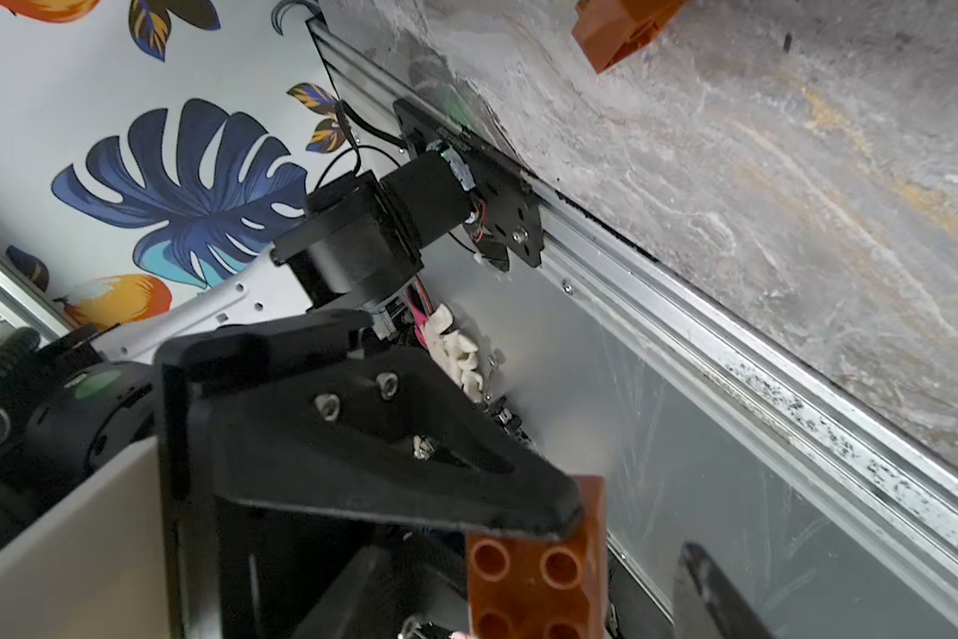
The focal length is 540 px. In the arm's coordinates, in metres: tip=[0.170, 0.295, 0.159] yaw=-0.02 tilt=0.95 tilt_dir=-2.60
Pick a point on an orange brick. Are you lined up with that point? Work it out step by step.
Orange brick: at (538, 588)
Going straight down, the gripper lands at: (949, 167)
Error right in the image ≈ -0.001 m
Error up in the image ≈ -0.021 m
Image right, in the arm's axes = (cos(yaw), sin(yaw)) = (cos(-0.02), sin(-0.02)) = (1.000, -0.020)
Image up, in the arm's axes = (-sin(yaw), cos(yaw)) = (0.020, 1.000)
Move = error right × image right + error up × image up = -0.001 × (1.000, -0.020) + (-0.021) × (0.020, 1.000) = (-0.001, -0.021) m
New position = tip + move = (0.170, 0.295) + (-0.001, -0.021) = (0.169, 0.274) m
Distance to move = √((-0.001)² + (-0.021)²) = 0.021 m
Lined up (within 0.02 m)? 0.021 ≥ 0.02, so no
